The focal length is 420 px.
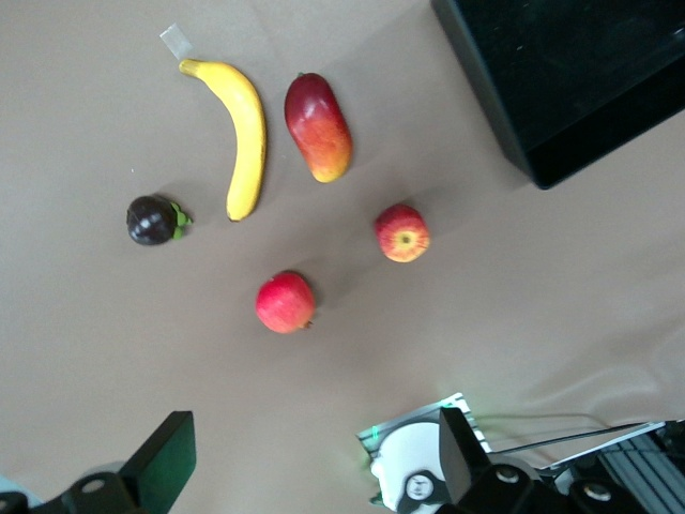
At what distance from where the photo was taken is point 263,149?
492mm

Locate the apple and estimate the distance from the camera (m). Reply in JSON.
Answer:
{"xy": [402, 232], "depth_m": 0.504}

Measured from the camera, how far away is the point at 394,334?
638 mm

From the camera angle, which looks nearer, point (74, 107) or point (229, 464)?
point (74, 107)

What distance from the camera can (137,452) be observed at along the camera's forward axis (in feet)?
0.39

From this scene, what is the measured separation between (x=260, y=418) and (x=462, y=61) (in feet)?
1.99

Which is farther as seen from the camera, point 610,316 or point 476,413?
point 476,413

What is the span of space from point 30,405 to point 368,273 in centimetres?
58.3

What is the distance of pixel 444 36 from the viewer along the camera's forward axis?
1.546 ft

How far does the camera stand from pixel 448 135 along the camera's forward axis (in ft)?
1.70

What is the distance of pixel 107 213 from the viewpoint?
1.757ft

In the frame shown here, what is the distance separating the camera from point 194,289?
0.59m

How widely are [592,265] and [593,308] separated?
0.08m

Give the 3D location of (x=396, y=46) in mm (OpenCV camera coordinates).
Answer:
(58, -246, 473)

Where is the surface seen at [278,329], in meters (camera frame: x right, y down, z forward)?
(-0.089, 0.090, 0.552)

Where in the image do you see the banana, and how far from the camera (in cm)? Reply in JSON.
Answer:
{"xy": [243, 134], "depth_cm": 47.4}

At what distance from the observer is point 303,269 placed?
23.00 inches

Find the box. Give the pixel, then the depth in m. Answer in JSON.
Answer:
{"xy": [578, 76], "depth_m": 0.495}

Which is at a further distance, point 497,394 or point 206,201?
point 497,394

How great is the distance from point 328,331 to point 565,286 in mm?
362
